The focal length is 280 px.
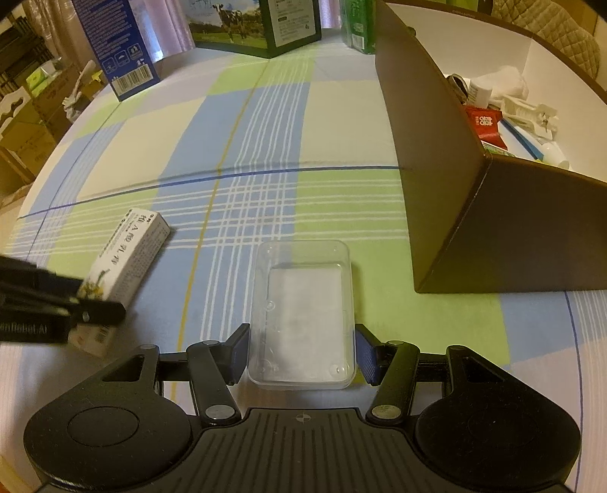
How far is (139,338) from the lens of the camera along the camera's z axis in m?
0.182

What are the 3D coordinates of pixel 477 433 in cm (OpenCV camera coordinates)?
(3.7, 3.7, 4.4)

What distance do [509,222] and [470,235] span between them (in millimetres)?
20

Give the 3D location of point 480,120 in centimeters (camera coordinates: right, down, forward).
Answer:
(18.1, -14.5, 22.2)

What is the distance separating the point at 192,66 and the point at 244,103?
24.5cm

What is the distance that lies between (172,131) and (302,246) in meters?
0.263

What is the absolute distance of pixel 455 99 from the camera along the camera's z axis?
9.0 centimetres

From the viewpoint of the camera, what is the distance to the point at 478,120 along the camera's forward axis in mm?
223

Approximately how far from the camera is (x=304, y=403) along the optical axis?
137mm

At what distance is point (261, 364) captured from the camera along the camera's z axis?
0.143 meters

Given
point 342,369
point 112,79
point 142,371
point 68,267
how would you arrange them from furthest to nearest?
point 112,79 > point 68,267 > point 342,369 > point 142,371

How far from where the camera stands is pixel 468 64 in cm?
28.5

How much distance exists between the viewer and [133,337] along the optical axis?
7.19 inches

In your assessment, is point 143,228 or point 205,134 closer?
point 143,228

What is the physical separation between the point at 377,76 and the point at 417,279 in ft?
0.998

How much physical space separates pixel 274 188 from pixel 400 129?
12.1 cm

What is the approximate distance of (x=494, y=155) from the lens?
0.074 meters

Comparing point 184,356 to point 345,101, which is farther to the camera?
point 345,101

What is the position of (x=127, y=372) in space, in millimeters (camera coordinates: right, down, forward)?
(-55, 34, 72)

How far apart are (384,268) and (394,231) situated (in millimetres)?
32

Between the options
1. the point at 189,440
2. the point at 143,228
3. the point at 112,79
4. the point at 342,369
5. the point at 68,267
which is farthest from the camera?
the point at 112,79

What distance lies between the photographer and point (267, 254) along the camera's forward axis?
0.183 m

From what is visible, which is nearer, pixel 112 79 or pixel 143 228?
pixel 143 228
